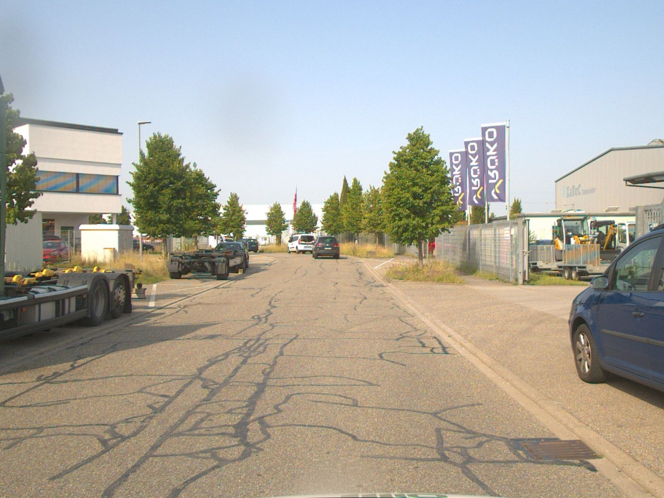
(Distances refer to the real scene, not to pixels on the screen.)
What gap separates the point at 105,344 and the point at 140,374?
3113mm

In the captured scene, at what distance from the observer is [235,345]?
10.5 metres

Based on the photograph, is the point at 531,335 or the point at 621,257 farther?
the point at 531,335

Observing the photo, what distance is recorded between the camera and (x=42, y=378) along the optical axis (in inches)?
328

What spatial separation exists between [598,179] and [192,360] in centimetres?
6596

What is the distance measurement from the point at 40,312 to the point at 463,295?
37.7 ft

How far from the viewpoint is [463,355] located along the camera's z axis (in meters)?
9.41

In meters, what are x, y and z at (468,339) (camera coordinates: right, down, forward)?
(2.20, 1.39, 10.75)

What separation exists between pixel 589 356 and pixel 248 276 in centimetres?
2463

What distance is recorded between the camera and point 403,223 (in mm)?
26262

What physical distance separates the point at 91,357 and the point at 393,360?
173 inches

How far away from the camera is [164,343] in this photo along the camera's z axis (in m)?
11.0

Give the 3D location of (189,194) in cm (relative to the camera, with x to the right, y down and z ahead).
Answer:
(-666, -247, 3176)

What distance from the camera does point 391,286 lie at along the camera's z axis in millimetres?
23746

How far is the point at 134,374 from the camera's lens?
832 centimetres

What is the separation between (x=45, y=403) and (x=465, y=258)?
1044 inches

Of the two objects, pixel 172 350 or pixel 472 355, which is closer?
pixel 472 355

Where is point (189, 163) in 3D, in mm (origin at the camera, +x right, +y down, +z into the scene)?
(-6684, -3833, 31838)

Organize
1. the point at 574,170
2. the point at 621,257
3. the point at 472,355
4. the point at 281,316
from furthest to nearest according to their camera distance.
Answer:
the point at 574,170 > the point at 281,316 > the point at 472,355 > the point at 621,257

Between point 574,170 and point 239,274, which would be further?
point 574,170

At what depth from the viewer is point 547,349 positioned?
372 inches

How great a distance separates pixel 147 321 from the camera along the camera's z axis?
14.4 metres

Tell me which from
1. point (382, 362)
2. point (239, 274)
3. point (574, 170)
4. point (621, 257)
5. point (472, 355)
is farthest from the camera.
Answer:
point (574, 170)
